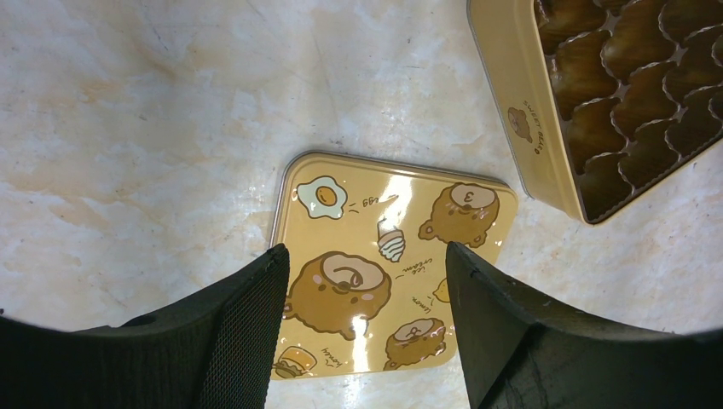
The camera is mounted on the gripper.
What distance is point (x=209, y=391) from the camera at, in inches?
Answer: Roughly 2.8 inches from the viewpoint.
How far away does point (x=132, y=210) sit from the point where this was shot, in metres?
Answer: Depth: 0.218 metres.
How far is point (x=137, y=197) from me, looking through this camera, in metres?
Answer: It's about 0.216 metres away.
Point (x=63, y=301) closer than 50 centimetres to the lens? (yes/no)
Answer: yes
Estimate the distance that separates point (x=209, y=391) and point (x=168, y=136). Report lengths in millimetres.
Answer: The distance is about 178 millimetres.
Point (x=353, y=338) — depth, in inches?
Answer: Around 11.6 inches.
